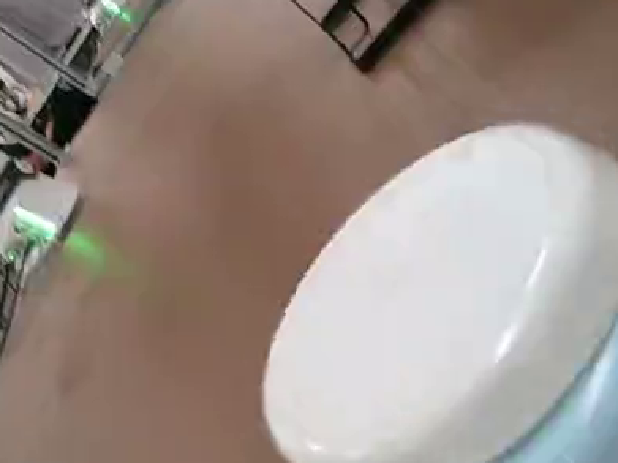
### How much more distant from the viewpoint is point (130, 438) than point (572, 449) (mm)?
275 millimeters

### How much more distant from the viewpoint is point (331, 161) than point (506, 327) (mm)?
235 millimeters

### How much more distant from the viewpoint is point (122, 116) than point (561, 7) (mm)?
943 millimeters

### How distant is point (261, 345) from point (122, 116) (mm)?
1019 millimeters

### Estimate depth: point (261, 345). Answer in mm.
377 millimeters

